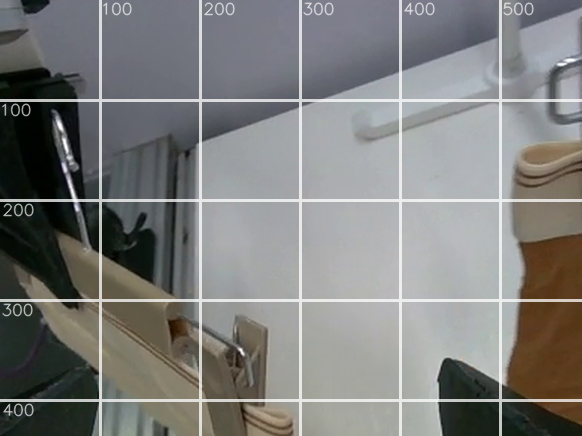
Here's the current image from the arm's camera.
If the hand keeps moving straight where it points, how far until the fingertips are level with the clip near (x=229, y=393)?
4.0 cm more.
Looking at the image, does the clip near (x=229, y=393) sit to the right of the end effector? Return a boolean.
False
